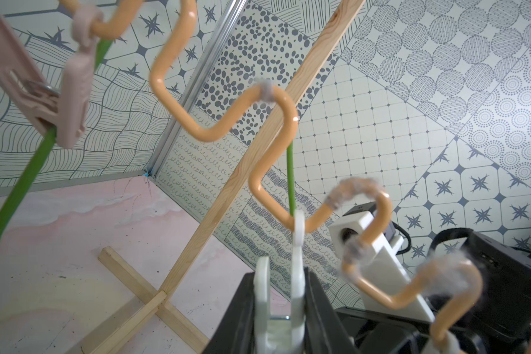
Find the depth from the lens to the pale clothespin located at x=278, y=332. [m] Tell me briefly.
That's 0.066 meters.
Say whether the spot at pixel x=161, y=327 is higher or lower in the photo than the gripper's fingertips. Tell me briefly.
In the photo, the spot at pixel x=161, y=327 appears lower than the gripper's fingertips.
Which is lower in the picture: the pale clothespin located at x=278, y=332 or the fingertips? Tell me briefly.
In the picture, the pale clothespin located at x=278, y=332 appears lower than the fingertips.
